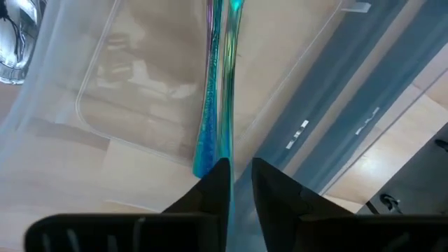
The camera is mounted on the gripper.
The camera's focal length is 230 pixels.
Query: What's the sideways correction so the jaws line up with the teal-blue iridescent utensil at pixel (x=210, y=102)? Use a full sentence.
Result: Seen from the wrist camera, the teal-blue iridescent utensil at pixel (x=210, y=102) is offset from the fingertips by 1.9 centimetres left.
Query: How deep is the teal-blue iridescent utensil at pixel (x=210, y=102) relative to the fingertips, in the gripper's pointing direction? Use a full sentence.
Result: Measured along the approach axis, the fingertips are short of the teal-blue iridescent utensil at pixel (x=210, y=102) by 5.8 centimetres.
